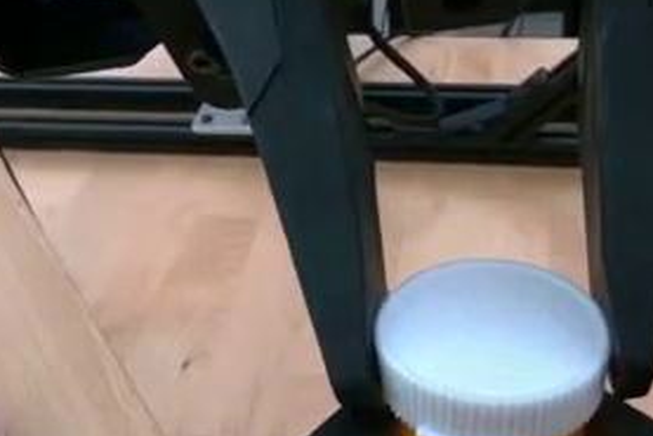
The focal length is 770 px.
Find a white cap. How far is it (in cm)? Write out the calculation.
Pixel: (491, 335)
Opposite edges: (380, 357), (607, 357)
Span in the image = 607 − 380 = 227 px
Physical span ≈ 2.6 cm
Distance = focal length × physical span ÷ span in the image = 770 × 2.6 ÷ 227 = 8.8 cm
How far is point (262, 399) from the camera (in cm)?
40.8
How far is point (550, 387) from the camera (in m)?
0.08
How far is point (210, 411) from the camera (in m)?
0.40
